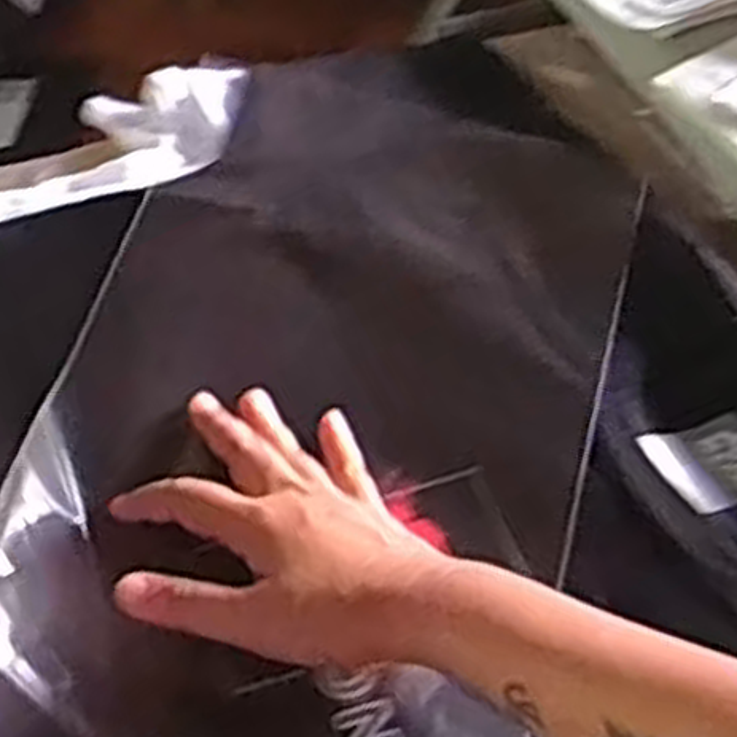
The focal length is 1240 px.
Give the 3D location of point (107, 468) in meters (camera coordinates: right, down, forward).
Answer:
(-0.120, 0.046, 0.572)

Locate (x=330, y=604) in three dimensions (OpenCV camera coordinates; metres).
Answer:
(-0.015, 0.089, 0.475)

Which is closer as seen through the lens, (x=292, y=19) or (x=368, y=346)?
(x=368, y=346)

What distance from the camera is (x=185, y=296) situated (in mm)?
642

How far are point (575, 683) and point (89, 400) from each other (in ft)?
0.916

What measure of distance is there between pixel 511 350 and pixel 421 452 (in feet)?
0.240

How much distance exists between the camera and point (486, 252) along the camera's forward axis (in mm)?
675

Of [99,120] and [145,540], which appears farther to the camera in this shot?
[99,120]

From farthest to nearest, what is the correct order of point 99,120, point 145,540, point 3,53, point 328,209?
point 3,53
point 99,120
point 328,209
point 145,540

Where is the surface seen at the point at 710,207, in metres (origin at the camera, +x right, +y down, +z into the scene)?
(0.198, -0.093, 0.719)

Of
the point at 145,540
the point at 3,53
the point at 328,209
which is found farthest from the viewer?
the point at 3,53

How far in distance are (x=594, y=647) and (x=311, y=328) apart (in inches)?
10.12

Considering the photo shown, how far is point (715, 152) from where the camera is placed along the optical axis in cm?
69.4

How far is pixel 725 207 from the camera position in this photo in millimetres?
711

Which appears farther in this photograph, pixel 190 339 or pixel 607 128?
pixel 607 128

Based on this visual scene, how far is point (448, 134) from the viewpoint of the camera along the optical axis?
2.317ft

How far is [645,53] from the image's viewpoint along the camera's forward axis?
2.517 feet

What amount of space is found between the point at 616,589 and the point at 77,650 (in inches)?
9.36

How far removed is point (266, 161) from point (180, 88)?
80mm

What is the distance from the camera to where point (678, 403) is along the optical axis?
0.647m

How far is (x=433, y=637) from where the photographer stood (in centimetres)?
45.8

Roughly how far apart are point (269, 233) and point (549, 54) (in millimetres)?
257

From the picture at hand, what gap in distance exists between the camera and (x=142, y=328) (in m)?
0.628
